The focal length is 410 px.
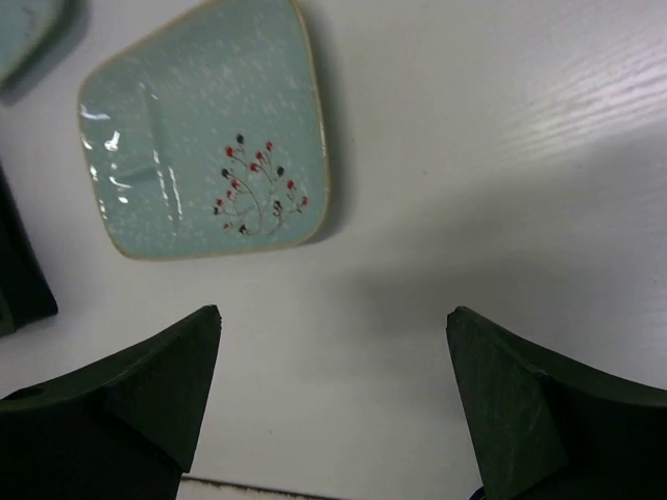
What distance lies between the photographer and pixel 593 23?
5.79 inches

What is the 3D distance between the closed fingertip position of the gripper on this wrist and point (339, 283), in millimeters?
88

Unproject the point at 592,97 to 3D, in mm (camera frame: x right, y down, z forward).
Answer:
(94, -59, 152)

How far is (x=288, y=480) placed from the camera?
0.995 feet

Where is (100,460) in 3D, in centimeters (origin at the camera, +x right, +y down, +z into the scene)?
(-4.4, 3.7, 7.3)

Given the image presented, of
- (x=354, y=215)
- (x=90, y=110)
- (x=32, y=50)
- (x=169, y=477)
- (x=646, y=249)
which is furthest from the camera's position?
(x=32, y=50)

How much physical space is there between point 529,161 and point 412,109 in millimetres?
58

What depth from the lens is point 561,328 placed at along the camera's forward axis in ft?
0.578

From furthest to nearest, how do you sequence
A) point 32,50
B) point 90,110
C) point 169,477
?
1. point 32,50
2. point 90,110
3. point 169,477

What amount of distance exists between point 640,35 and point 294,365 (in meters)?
0.240

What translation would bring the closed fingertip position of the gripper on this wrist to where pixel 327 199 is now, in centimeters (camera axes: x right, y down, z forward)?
(-0.4, -5.1, 6.7)

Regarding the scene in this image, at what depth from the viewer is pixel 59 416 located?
6.3cm

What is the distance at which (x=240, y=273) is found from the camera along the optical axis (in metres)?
0.280

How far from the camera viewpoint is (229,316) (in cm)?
29.7

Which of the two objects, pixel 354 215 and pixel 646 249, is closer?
pixel 646 249

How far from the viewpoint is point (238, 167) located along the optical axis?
0.849ft

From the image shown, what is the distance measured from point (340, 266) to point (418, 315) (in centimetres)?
5.2

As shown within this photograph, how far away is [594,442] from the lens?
0.065m

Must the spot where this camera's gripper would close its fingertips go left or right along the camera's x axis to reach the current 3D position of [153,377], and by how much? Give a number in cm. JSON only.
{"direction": "left", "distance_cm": 4.1}

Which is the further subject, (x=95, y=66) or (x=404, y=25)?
(x=95, y=66)

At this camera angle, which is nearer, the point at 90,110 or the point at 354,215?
the point at 354,215

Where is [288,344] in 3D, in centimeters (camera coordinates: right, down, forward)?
(-3.5, 5.9, 27.0)

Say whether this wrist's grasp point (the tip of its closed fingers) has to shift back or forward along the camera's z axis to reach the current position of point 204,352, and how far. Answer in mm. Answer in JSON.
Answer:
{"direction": "back", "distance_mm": 19}

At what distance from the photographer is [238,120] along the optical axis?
25.1cm

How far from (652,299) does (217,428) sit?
31.6 centimetres

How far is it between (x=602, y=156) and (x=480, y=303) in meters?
0.079

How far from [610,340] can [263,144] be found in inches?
7.95
